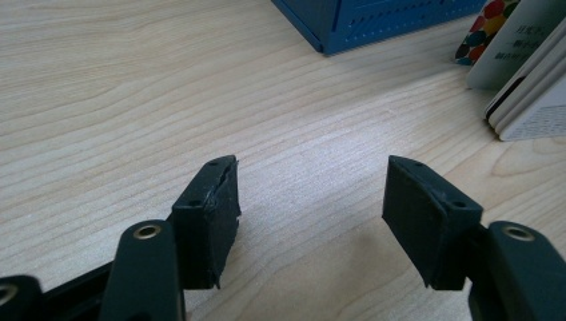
Prompt: how much further back is the spot at (64, 46) compared to the spot at (22, 230)
Response: Something like 0.06 meters.

Prompt: What is the distance between the camera and the spot at (350, 179)?
Response: 0.13 meters, roughly.

Prompt: What depth would a depth sensor at the camera report for the books at pixel (527, 87)?
Response: The depth is 0.13 meters.

